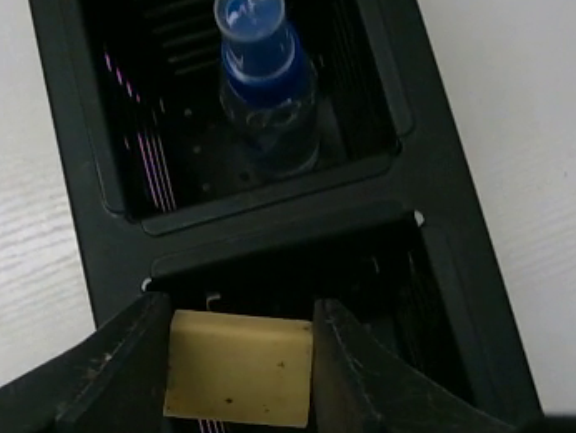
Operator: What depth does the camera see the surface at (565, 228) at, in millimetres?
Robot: roughly 297 mm
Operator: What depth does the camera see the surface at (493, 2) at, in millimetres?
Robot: roughly 315 mm
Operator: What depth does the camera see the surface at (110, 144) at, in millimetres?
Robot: roughly 175 mm
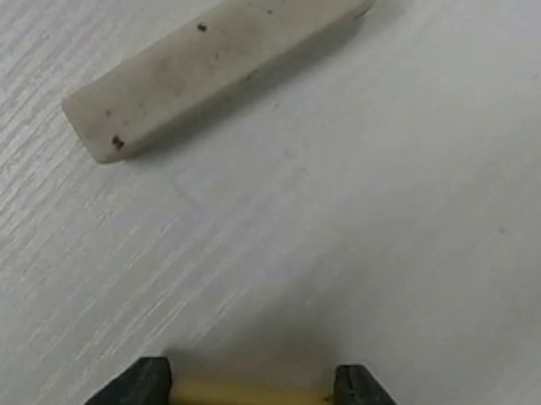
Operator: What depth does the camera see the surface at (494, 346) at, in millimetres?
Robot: roughly 148 mm
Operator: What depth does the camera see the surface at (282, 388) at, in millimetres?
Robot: roughly 145 mm
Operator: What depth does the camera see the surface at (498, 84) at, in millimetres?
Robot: roughly 146 mm
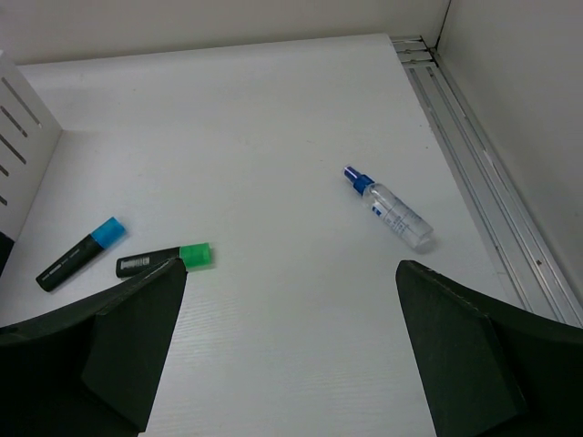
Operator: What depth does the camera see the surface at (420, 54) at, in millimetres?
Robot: roughly 633 mm
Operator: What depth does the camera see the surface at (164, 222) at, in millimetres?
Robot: roughly 437 mm
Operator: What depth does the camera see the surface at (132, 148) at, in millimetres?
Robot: roughly 500 mm
